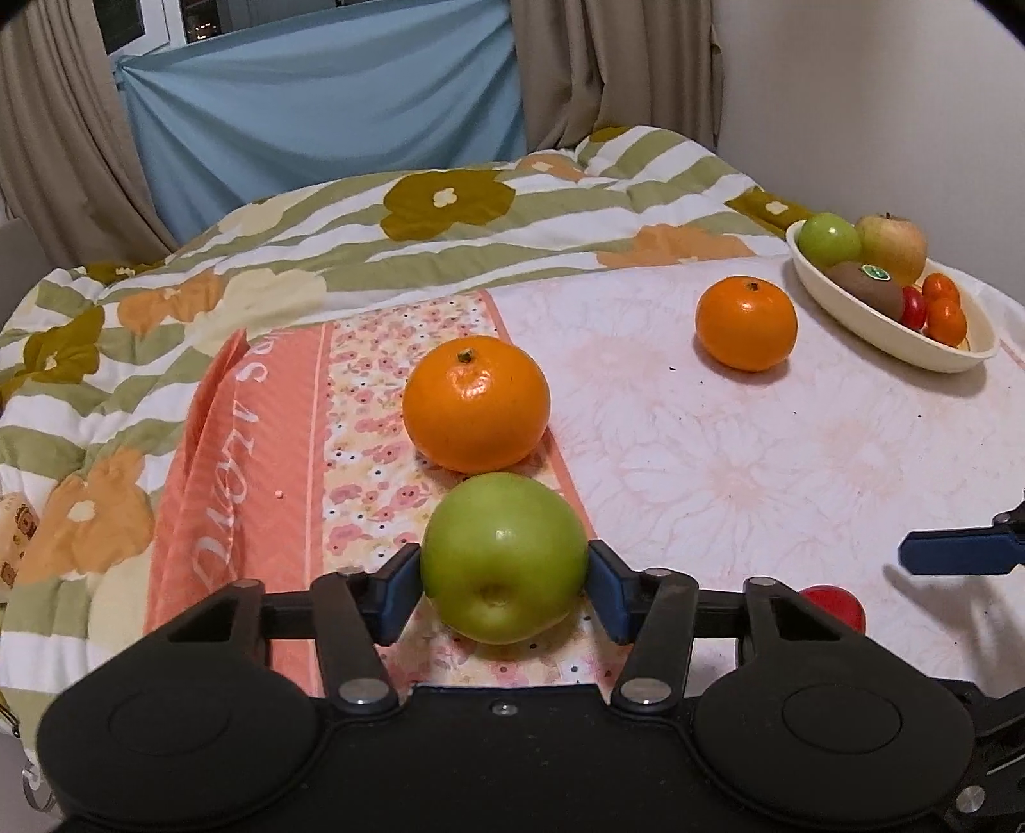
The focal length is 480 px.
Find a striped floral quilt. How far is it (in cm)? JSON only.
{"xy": [449, 212], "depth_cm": 80.8}
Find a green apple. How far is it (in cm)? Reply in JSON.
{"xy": [507, 556], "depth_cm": 12.9}
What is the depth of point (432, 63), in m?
1.045
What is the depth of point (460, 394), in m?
0.180
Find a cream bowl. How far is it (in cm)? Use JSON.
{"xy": [897, 334], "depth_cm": 21.3}
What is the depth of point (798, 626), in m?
0.080
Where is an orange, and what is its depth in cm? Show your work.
Position in the image: (478, 404)
Edge pixels: (402, 415), (549, 393)
Size in the image = √((549 − 402)² + (415 − 393)²) = 149 px
Physical size ≈ 6.1 cm
Distance = focal length × physical size ÷ size in the image = 480 × 6.1 ÷ 149 = 19.7 cm
